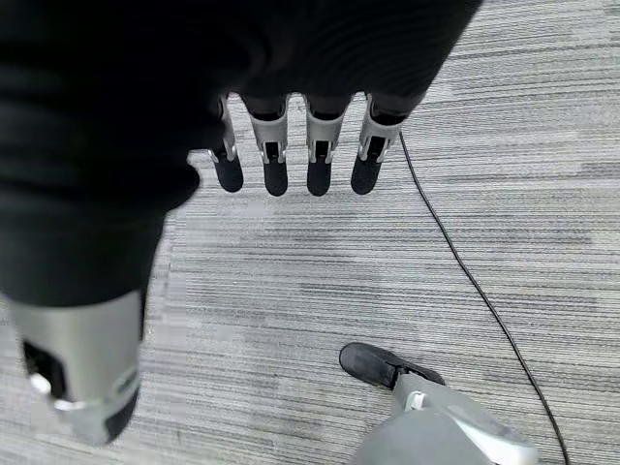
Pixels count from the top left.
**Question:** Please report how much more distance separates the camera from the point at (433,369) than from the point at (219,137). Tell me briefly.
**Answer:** 438 millimetres.

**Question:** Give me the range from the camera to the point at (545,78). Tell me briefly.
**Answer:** Around 590 millimetres.

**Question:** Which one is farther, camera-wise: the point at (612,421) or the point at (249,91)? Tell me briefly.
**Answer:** That's the point at (612,421).

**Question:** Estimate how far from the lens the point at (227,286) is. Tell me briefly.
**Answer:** About 640 millimetres from the camera.

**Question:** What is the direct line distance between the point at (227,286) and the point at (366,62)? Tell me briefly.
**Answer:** Estimated: 597 millimetres.

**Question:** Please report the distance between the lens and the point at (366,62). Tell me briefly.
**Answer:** I'd estimate 80 millimetres.

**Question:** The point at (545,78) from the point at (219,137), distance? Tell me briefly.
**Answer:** Roughly 766 millimetres.

